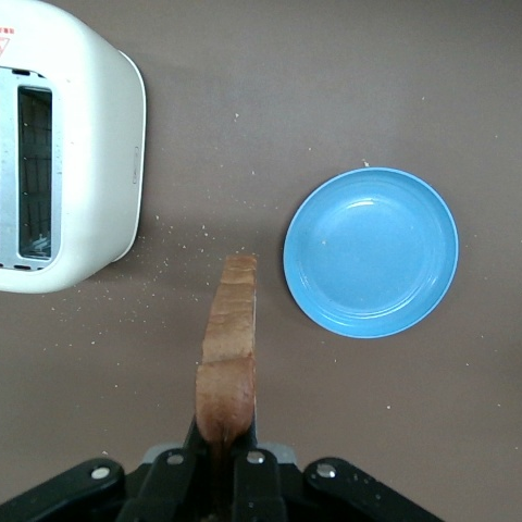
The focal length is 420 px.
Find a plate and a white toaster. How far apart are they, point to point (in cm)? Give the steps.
Plate: at (372, 239), depth: about 49.2 cm
White toaster: at (34, 106), depth: about 32.4 cm
Offset in the image plane: about 32.3 cm
Depth offset = 49.2 - 32.4 = 16.8 cm
Straight-line distance = sqrt(offset in the image plane^2 + depth offset^2) = sqrt(32.3^2 + 16.8^2) = 36.4 cm
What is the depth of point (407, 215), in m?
0.483
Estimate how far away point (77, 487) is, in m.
0.102
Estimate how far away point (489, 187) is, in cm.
48.6
